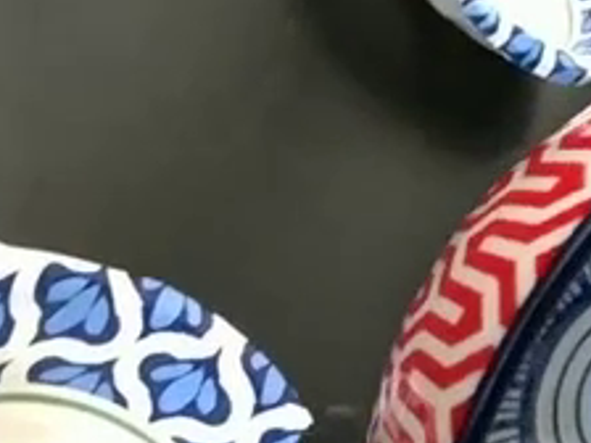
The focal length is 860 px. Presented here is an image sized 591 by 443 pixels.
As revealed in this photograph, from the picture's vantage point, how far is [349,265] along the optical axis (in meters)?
0.342

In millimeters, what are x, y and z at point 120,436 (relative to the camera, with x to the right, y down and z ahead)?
(-53, 65, 254)

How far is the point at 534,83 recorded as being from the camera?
463 millimetres

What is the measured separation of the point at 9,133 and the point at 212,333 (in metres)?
0.101

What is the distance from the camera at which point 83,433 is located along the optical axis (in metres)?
0.250

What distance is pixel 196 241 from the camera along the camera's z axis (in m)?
0.307

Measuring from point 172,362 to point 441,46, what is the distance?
25.0 cm

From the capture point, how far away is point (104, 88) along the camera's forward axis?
31.0 cm

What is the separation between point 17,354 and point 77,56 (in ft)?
0.402

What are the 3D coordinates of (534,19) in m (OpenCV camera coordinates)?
(0.125, -0.105, 0.457)

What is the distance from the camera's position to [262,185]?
0.334 meters

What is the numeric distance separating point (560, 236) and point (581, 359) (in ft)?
0.175

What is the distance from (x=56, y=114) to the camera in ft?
0.968

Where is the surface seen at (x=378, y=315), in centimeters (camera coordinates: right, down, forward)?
(3.3, 3.8, 34.0)

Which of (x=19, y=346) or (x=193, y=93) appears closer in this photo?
(x=19, y=346)

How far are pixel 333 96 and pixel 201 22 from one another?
0.065 meters

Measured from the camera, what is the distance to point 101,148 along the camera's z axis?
0.300 m

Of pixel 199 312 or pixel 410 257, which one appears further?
pixel 410 257

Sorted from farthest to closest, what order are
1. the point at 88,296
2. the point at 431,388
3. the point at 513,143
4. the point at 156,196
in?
the point at 513,143 > the point at 156,196 > the point at 88,296 > the point at 431,388

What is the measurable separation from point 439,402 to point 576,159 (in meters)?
0.028

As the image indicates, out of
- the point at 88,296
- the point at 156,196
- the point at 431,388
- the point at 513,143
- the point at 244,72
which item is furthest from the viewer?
the point at 513,143

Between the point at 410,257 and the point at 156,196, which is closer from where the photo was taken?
the point at 156,196

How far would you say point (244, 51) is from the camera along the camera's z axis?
35.5 centimetres
